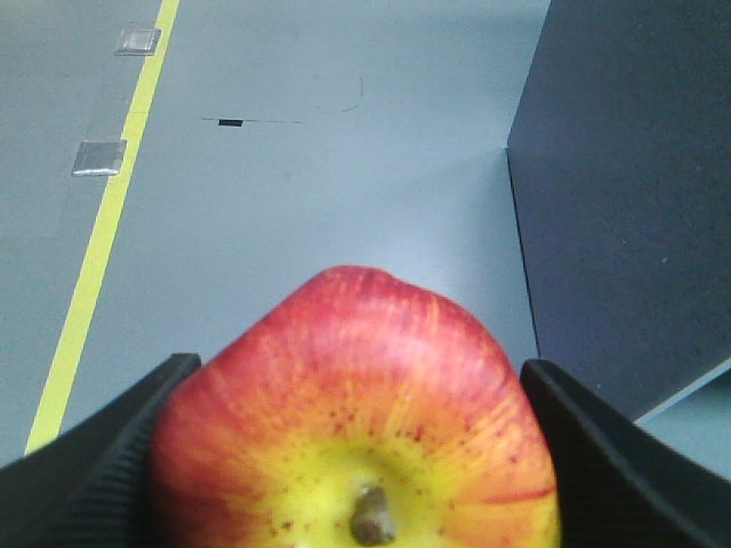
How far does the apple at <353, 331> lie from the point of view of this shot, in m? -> 0.10 m
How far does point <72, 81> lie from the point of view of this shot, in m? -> 1.58 m
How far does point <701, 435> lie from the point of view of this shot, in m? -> 1.06 m
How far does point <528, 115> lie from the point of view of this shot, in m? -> 1.23 m
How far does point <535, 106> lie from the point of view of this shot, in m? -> 1.18 m
